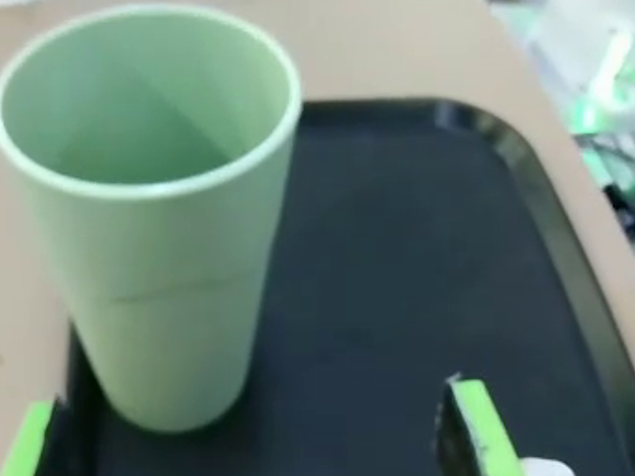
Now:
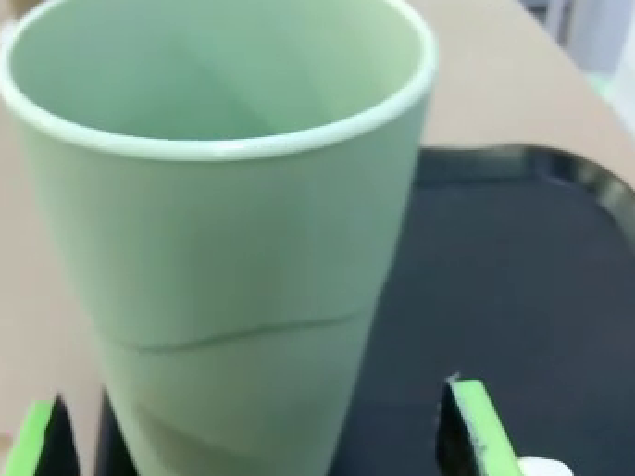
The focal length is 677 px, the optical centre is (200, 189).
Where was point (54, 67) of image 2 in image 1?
[33, 99]
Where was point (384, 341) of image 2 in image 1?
[298, 272]
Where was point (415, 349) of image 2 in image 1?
[324, 278]
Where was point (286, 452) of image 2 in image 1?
[211, 367]
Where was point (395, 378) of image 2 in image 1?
[306, 303]
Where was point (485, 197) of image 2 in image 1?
[394, 145]
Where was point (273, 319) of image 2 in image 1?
[192, 283]
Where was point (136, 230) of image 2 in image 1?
[99, 235]
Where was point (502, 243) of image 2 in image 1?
[405, 187]
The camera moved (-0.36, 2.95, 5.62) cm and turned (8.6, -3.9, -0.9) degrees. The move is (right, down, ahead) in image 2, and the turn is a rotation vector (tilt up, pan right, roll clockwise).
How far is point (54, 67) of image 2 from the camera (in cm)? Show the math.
In image 1: (33, 99)
Lens distortion: small
Without the rotation = (33, 99) rotated by (-8.6, 3.9, 0.9) degrees = (83, 200)
Parallax in y = 200 - 67 = 133 px
Pixels from centre = 200 - 189 = 11 px
Depth = (focal length · move down - pixels from centre · move ahead) / parallax = (677 · 2.95 - 11 · 5.62) / 133 = (1997.15 - 61.82) / 133 = 1935.33 / 133 = 14.6 cm
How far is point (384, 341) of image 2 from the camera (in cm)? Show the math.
In image 1: (298, 272)
Lens distortion: too large to triangulate
Depth by eye ≈ 25.7 cm
